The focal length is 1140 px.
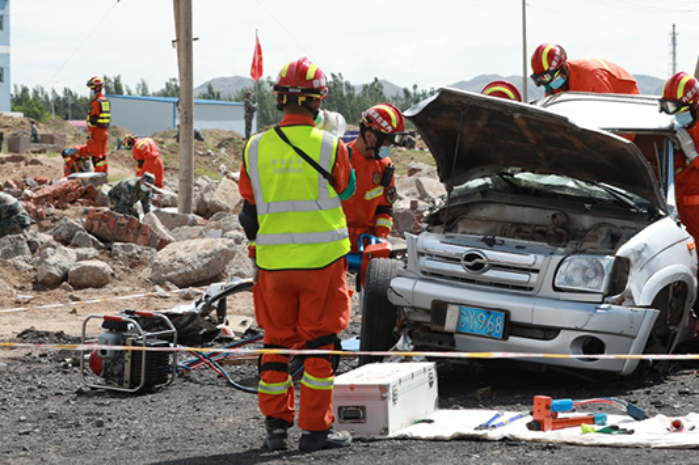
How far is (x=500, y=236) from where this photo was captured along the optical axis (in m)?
8.05

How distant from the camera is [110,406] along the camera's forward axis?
768cm

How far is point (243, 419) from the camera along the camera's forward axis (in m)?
7.23

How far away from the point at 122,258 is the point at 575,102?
821cm

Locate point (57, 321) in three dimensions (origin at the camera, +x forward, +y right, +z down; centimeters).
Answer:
(1192, -300, 92)

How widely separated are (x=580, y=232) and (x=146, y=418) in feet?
10.5

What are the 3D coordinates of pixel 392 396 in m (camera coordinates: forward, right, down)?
(6.46, 0.25, 0.93)

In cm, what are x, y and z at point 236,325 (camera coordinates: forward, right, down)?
(1097, -107, 89)

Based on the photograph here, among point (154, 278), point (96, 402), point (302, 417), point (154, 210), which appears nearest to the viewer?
point (302, 417)

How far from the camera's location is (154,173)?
72.1 feet

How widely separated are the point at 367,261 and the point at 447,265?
3.55 feet

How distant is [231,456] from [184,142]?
14.4 meters

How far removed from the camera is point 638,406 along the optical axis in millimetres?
6993

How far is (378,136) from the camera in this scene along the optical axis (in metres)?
8.91

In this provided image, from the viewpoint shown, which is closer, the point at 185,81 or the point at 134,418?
the point at 134,418

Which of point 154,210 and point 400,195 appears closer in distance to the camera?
point 154,210

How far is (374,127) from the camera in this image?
8.87 metres

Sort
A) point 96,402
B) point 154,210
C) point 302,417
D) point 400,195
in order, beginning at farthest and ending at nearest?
1. point 400,195
2. point 154,210
3. point 96,402
4. point 302,417

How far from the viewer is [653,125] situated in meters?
8.27

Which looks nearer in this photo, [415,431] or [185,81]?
[415,431]

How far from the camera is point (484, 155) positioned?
27.9 feet

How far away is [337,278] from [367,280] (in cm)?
185

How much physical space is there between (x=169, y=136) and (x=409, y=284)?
1531 inches
